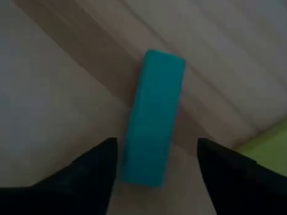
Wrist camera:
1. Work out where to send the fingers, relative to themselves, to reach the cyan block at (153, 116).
Left 0.003 m, up 0.014 m, forward 0.006 m.
